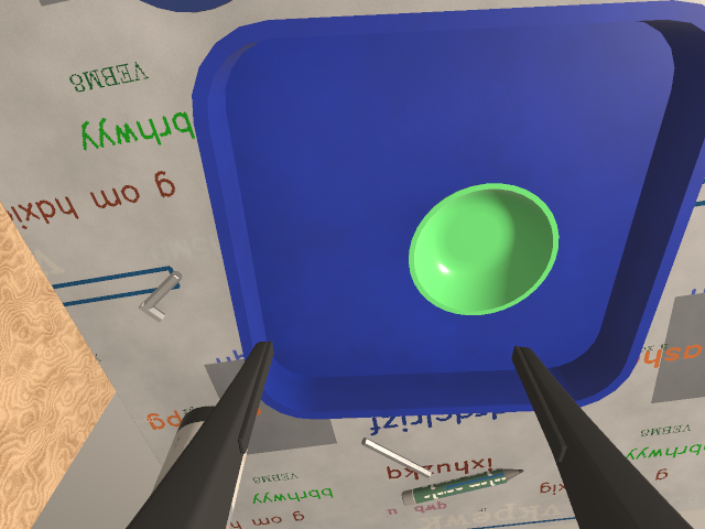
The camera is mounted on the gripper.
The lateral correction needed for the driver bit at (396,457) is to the right.
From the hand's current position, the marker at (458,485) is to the right.
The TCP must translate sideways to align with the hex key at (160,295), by 14 centimeters to the left.
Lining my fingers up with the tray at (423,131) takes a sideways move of 2 centimeters to the right.
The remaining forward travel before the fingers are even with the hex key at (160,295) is 12 centimeters.
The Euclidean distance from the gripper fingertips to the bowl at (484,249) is 15 centimeters.
